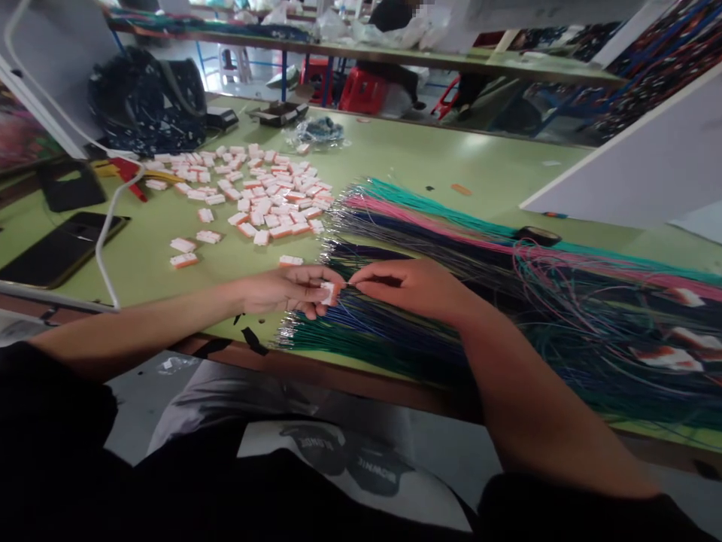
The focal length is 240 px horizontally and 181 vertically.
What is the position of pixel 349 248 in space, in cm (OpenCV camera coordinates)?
(-1.9, -4.3, 35.7)

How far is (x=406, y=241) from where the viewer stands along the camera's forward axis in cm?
40.8

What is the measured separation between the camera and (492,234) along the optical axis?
0.483m

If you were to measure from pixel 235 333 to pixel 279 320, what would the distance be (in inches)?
2.15

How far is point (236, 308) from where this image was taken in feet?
0.753

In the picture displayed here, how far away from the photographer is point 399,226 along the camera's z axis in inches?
16.59

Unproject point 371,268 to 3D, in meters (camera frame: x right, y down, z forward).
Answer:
(0.008, -0.003, 0.241)

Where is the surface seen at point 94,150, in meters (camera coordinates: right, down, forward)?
(-0.525, -0.322, 0.354)

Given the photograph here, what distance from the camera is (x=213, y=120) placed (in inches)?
19.22

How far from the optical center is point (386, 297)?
0.759ft

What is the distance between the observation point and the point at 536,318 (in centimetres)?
35.3

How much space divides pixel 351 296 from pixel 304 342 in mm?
98

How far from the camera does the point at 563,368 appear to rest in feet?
1.089

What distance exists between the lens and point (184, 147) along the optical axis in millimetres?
419
